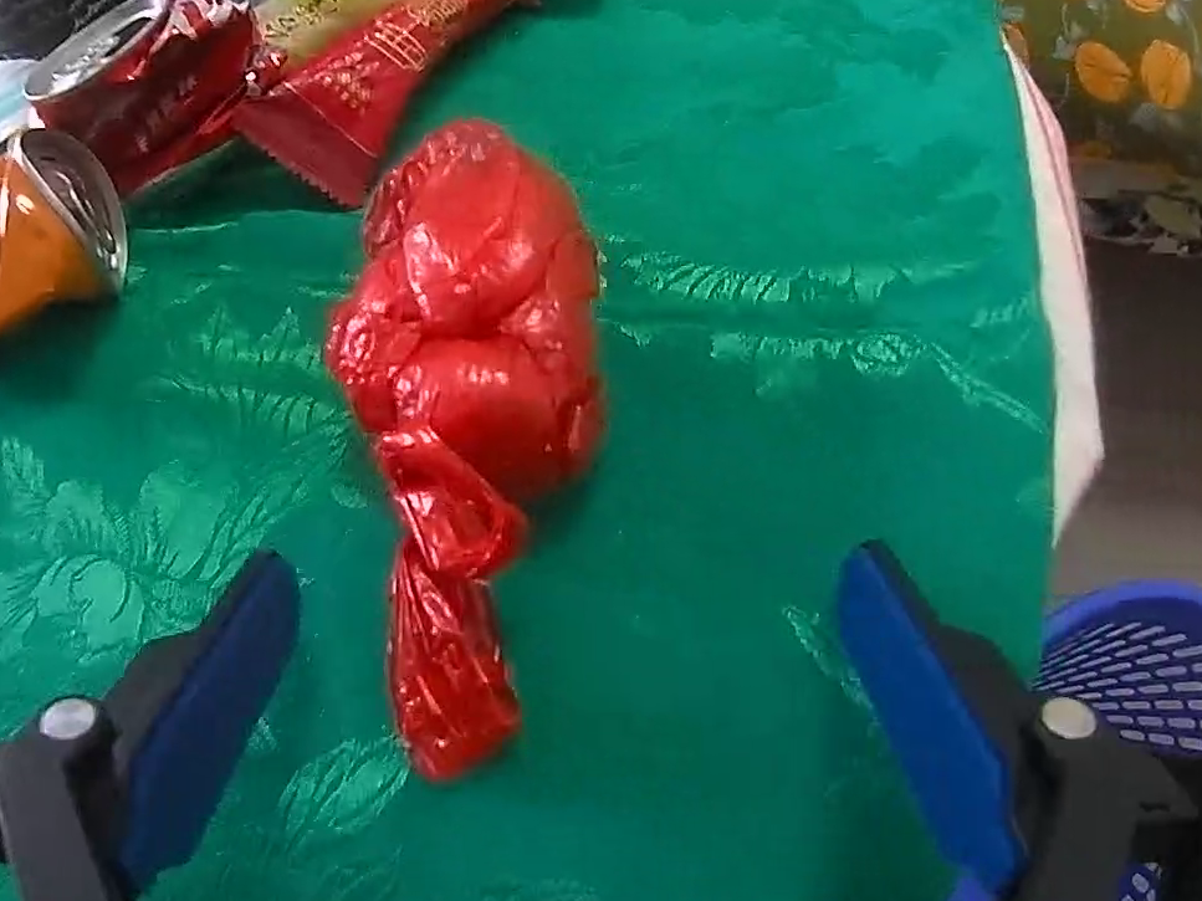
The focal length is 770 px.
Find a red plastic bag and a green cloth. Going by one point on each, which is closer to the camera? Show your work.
Red plastic bag: at (461, 343), depth ≈ 12.6 cm
Green cloth: at (772, 102), depth ≈ 20.1 cm
Depths: 12.6 < 20.1
Closer to the camera: red plastic bag
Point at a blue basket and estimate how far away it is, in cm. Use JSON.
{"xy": [1172, 663], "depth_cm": 31.9}
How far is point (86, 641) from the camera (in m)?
0.131
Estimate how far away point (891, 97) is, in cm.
19.4
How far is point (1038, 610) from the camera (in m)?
0.113
